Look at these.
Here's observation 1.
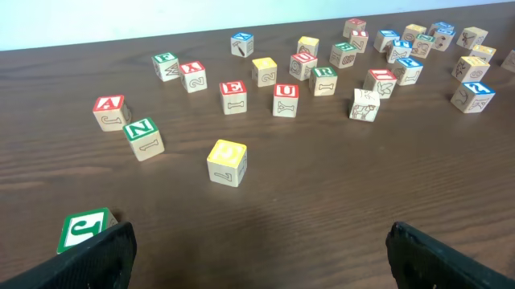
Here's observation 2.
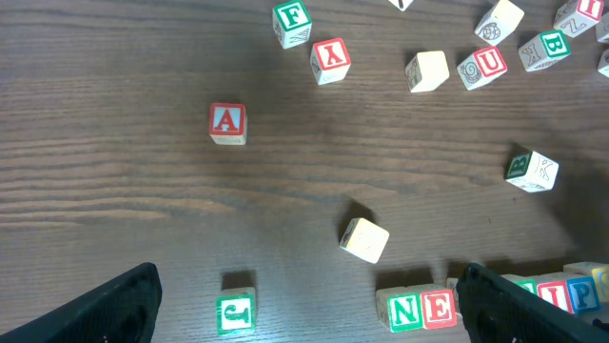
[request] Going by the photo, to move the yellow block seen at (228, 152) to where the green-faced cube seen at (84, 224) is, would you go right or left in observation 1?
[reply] Left.
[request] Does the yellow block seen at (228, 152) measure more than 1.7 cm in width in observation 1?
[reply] Yes.
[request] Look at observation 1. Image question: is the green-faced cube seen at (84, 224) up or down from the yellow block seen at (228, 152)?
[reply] Down.
